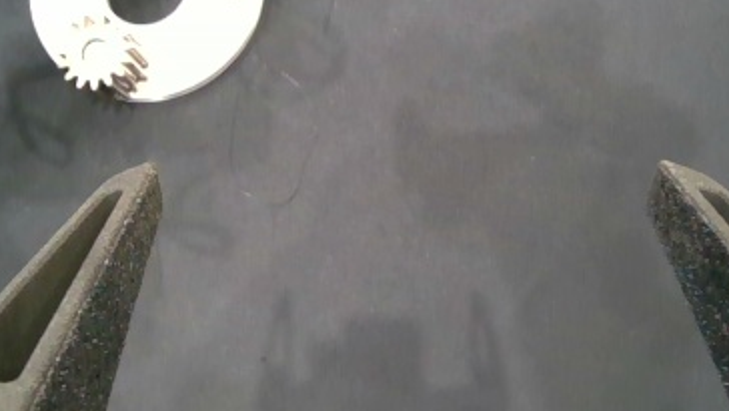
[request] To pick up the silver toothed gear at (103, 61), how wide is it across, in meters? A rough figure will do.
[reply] 0.05
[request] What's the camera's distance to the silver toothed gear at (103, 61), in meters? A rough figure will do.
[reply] 0.35
